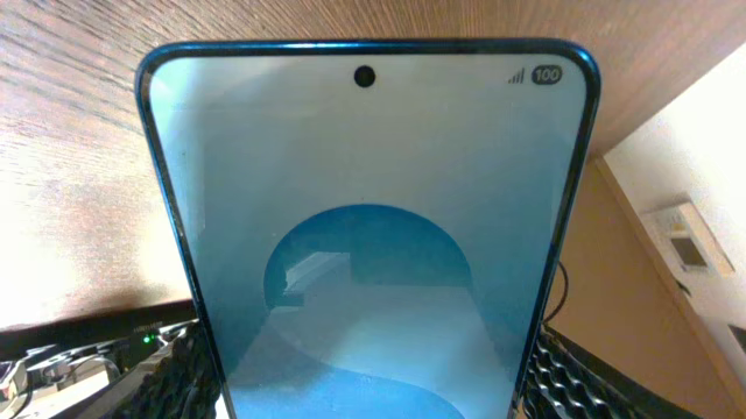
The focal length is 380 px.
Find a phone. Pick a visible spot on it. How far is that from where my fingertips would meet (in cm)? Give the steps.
Where the fingertips would meet: at (369, 344), depth ≈ 9.5 cm
Phone: at (368, 161), depth ≈ 6.7 cm
Forward = object depth - fingertip depth = 6.7 - 9.5 = -2.8 cm
Right of the fingertips ≈ 0.0 cm
Down from the fingertips ≈ -4.2 cm
Straight-line distance = √(forward² + right² + down²) = √((-2.8)² + 0.0² + (-4.2)²) = 5.0 cm
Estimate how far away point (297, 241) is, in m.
0.075
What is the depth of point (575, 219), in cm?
83.6
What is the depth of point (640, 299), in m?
0.774
